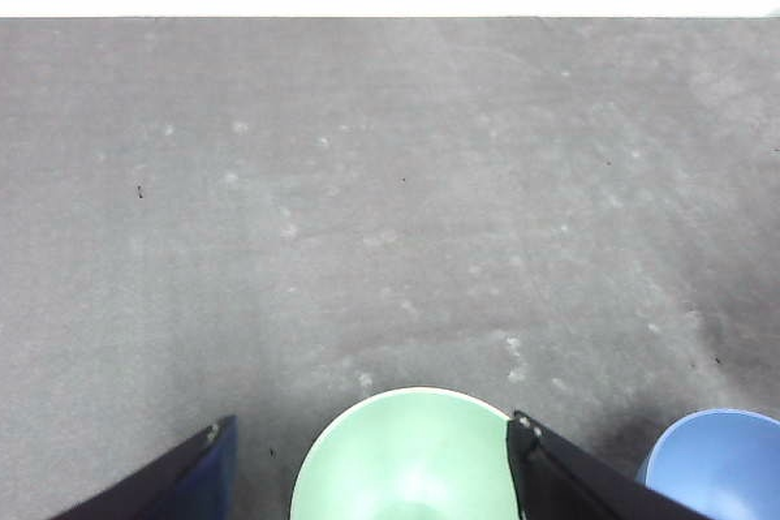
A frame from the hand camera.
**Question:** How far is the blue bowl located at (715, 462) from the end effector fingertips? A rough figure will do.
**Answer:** I'd put it at 351 mm.

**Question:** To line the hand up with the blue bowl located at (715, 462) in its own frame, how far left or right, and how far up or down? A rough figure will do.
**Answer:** Go 226 mm to the right and 157 mm down.

